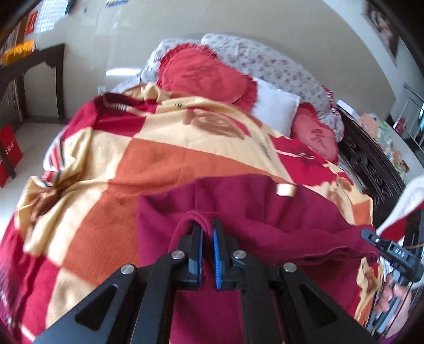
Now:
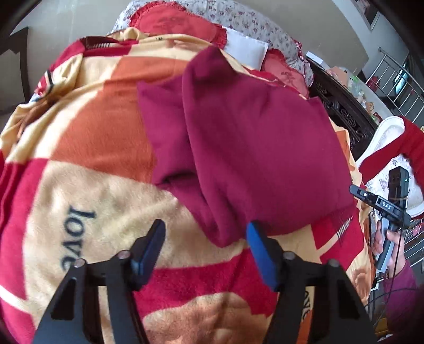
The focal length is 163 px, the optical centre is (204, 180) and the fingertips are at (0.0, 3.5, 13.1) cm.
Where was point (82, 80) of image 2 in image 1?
[89, 167]
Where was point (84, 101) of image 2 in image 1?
[88, 204]
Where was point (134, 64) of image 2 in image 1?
[141, 155]
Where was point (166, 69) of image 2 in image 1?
[172, 170]
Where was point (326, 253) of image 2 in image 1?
out of view
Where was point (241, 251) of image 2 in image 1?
out of view
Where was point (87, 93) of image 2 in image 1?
[92, 190]
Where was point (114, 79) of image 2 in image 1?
[117, 179]
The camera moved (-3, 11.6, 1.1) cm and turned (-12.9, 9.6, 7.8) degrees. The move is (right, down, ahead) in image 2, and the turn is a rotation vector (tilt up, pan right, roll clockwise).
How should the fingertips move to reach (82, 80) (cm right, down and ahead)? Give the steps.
Match in image 1: (89, 167)
Lens distortion: too large to triangulate
Depth by eye ~ 15.9 cm
Right of the camera ~ -18.7 cm
Down from the camera ~ -15.5 cm
From the fingertips = (right, down, depth) - fingertips = (-18.7, -15.5, 15.9) - (0.0, 3.5, 13.1) = (-18.7, -19.0, 2.8) cm
Between the fingers? no
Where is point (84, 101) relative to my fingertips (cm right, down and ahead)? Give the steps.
Match in image 1: (88, 204)
Lens distortion: too large to triangulate
Depth by eye ~ 14.2 cm
Right of the camera ~ -15.0 cm
Down from the camera ~ -9.8 cm
From the fingertips = (right, down, depth) - fingertips = (-15.0, -9.8, 14.2) - (0.0, 3.5, 13.1) = (-15.0, -13.3, 1.1) cm
Between the fingers? no
